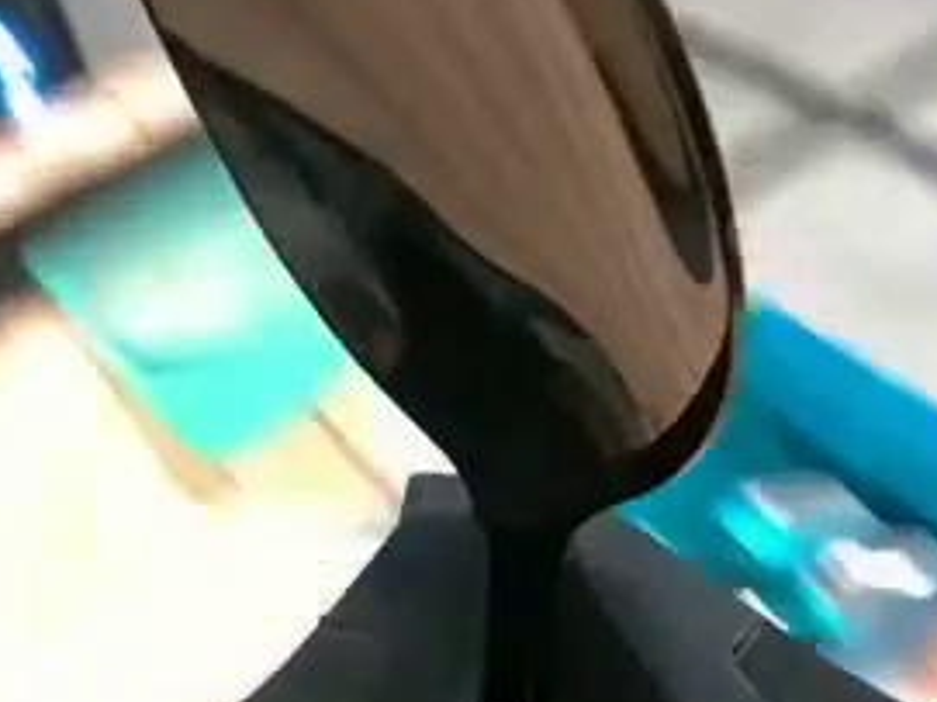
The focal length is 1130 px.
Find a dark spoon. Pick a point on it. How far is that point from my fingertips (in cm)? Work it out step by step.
Where the fingertips would meet: at (531, 533), depth ≈ 10.9 cm
Dark spoon: at (430, 112), depth ≈ 7.9 cm
Ahead = object depth - fingertip depth = 7.9 - 10.9 = -3.0 cm
Right of the fingertips ≈ -1.0 cm
Down from the fingertips ≈ -3.4 cm
Straight-line distance = √(ahead² + right² + down²) = √((-3.0)² + (-1.0)² + (-3.4)²) = 4.6 cm
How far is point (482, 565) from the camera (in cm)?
8.5
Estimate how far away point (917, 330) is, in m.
1.56
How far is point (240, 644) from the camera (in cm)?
42.8
